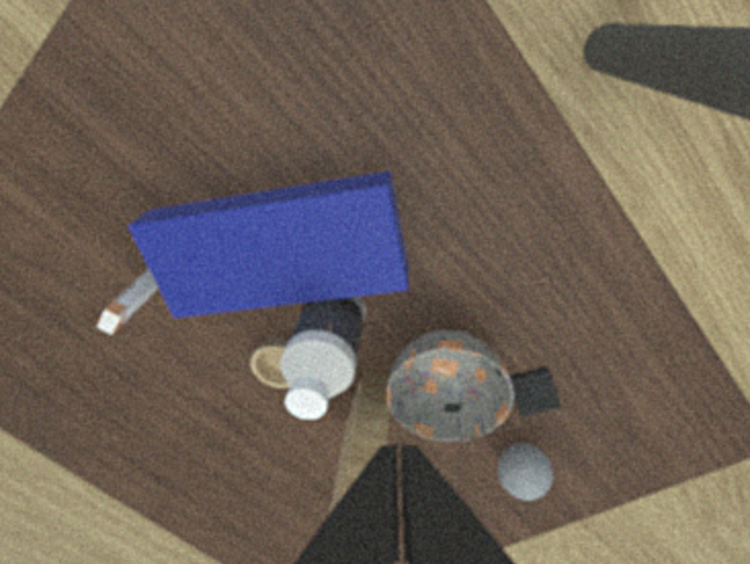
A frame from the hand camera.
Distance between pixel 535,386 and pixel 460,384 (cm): 7.6
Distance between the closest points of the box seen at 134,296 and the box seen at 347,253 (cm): 1.4
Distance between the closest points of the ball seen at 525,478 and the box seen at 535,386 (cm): 3.4
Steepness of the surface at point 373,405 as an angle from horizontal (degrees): 90
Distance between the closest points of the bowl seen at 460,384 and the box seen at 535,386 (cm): 2.3
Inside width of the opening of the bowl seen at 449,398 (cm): 11.1
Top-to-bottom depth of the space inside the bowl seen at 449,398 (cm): 5.4
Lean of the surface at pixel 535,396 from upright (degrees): 90
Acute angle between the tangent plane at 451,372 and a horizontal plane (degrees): 2
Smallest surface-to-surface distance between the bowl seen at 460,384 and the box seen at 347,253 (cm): 5.3
